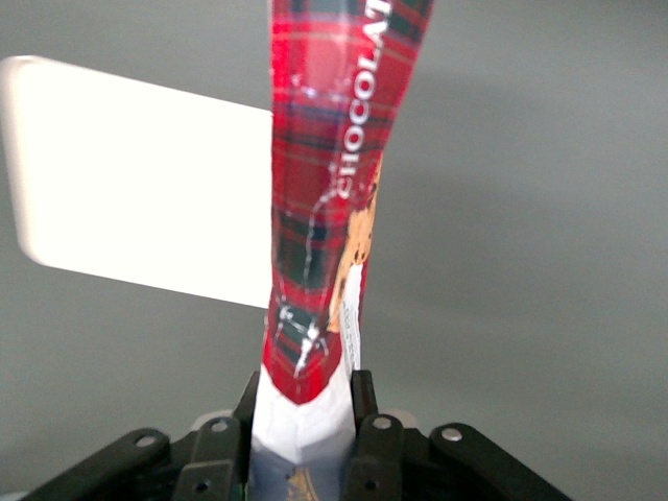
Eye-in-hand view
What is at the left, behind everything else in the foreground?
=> It's a bright white, flat shape with rounded corners, possibly a light panel.
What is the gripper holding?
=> It's holding a shiny wrapped package with a red tartan pattern and a white end.
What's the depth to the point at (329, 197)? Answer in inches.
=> Approx. 3.2 inches.
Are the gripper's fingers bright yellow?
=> No, they're black.
